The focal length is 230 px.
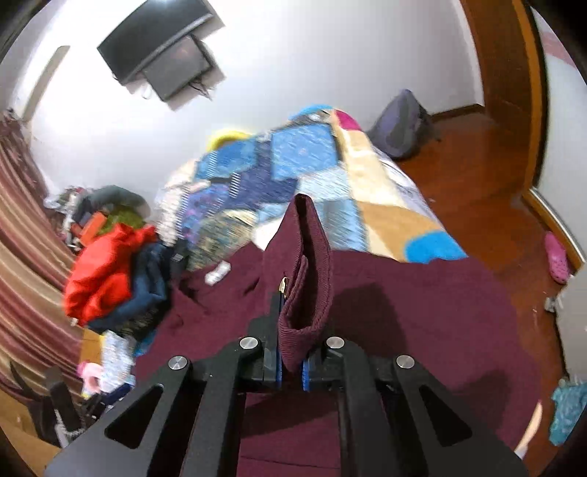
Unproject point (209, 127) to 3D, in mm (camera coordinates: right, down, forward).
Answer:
(-507, -767, 1305)

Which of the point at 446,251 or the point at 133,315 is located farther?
the point at 133,315

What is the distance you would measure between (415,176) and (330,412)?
1260mm

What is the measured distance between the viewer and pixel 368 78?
3.670 ft

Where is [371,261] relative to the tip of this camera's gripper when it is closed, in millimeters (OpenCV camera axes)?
(99, -15, 126)

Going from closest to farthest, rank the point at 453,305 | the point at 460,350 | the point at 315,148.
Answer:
the point at 460,350 → the point at 453,305 → the point at 315,148

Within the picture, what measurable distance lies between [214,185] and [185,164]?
0.245 meters

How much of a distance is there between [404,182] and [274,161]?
391mm

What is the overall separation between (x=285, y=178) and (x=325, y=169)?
114mm

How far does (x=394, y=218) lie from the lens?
30.3 centimetres

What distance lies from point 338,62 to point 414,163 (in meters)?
0.785

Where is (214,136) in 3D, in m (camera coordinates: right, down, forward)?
(-0.484, -0.722, 1.358)

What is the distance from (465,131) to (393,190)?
1.399 m

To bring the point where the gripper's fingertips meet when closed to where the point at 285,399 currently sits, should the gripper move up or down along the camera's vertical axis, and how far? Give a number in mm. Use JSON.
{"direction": "down", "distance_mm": 102}

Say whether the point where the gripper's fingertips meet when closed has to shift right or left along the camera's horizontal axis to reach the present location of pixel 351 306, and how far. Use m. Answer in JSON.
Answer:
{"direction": "right", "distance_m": 0.067}

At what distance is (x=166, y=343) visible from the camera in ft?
1.114

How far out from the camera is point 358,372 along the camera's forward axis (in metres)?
0.065

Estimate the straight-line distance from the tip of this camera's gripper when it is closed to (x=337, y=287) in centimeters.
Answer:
12.9

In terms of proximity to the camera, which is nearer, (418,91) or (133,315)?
(133,315)

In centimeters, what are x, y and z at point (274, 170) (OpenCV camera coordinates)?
(-3.5, -21.5, 64.2)

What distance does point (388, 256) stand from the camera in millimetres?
264

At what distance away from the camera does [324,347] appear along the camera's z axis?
0.082 metres

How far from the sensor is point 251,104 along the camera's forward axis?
4.030 feet

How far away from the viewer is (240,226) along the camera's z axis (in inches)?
16.43

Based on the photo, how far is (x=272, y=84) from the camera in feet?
3.749

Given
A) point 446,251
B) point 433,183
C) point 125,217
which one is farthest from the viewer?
point 125,217

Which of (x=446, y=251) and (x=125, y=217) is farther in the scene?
(x=125, y=217)
